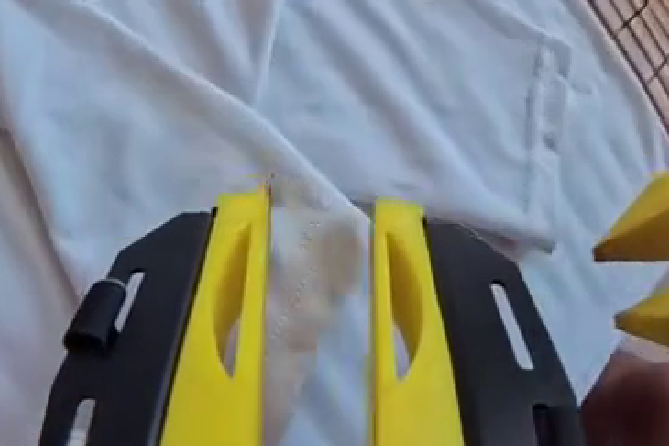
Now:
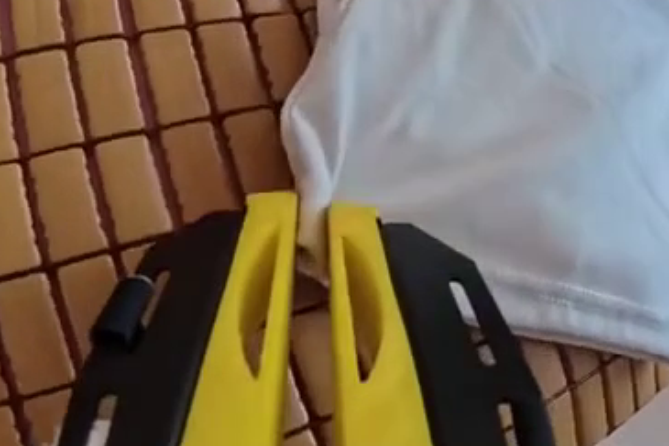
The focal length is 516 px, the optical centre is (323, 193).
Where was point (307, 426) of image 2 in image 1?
out of view
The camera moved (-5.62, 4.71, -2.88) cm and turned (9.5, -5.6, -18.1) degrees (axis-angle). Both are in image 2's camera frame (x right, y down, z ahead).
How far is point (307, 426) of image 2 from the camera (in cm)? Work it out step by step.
Same point in image 1: out of view, so can't triangulate
Depth ≈ 17.3 cm
